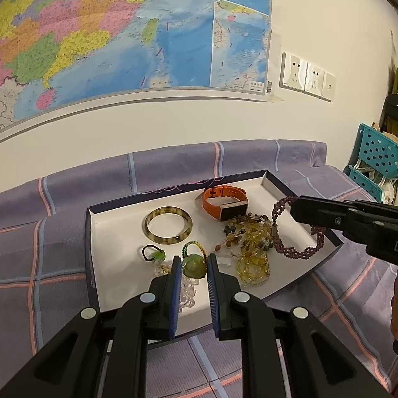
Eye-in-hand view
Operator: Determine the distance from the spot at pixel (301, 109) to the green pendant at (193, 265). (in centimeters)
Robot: approx. 49.7 cm
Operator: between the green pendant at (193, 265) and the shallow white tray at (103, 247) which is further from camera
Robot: the shallow white tray
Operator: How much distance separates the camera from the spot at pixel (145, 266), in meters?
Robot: approx. 0.200 m
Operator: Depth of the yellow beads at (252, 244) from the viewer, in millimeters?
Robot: approx. 221 mm
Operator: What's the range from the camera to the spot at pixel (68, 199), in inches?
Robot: approx. 11.2 in
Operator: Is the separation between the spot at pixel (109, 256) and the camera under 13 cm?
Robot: no
